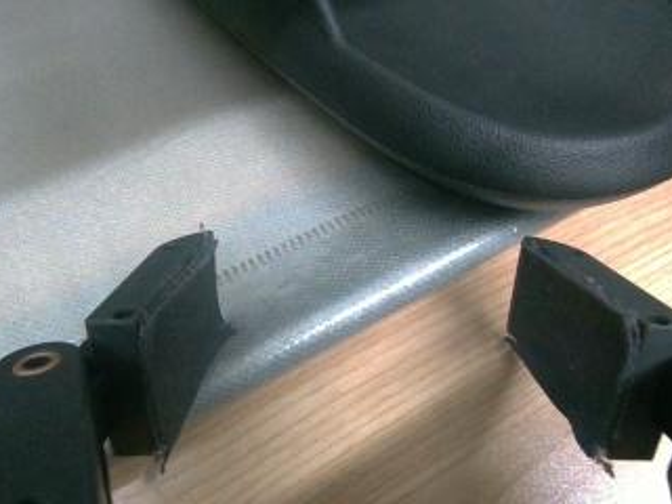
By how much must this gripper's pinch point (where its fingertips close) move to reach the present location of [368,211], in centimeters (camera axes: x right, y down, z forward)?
(0.2, -1.7, 0.9)

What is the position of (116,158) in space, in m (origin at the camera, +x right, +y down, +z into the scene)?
(-0.064, -0.027, 0.130)

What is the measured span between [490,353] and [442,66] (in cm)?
6.6

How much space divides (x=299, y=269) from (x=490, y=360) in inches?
1.94

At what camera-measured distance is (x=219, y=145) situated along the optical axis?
133mm

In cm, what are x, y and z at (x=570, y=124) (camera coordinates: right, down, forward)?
(4.7, -2.5, 9.2)

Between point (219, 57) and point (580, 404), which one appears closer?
point (580, 404)

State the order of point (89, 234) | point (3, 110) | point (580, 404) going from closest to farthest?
1. point (580, 404)
2. point (89, 234)
3. point (3, 110)

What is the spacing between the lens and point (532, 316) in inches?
3.38

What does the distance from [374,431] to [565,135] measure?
7.2 cm

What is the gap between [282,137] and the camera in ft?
0.443

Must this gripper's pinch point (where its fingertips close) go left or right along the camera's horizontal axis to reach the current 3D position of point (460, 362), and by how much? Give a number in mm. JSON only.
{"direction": "right", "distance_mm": 21}

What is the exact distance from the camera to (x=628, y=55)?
0.102m

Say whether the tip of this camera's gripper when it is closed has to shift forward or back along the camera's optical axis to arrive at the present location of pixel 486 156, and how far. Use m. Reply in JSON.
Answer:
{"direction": "back", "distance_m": 0.020}

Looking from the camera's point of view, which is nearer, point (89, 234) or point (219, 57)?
point (89, 234)

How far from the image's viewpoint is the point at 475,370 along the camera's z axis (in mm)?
104

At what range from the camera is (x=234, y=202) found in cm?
12.3

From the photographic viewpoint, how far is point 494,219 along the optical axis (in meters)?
0.118

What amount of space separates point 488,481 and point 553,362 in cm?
3.0

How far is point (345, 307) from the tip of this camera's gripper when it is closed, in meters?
0.011

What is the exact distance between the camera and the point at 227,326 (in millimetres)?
103

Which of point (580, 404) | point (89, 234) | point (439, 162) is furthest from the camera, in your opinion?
point (89, 234)

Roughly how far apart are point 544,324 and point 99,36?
0.552ft

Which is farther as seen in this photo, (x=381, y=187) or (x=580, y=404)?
(x=381, y=187)

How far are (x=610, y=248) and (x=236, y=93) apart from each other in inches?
4.62

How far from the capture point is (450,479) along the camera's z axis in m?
0.092

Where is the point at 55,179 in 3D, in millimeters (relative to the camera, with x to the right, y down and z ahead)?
(-79, -21, 126)
